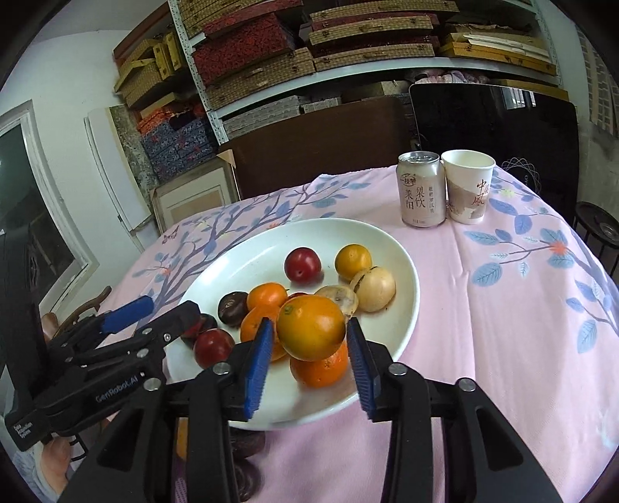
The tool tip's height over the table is 7 cm.
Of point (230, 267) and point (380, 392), point (380, 392) is higher.
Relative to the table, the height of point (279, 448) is 0 cm.
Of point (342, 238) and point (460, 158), point (460, 158) is higher.
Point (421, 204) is 3 cm above the table.
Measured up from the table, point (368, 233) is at 3 cm.
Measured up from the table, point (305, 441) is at 0 cm.
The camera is 18 cm above the table.
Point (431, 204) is 3 cm above the table.
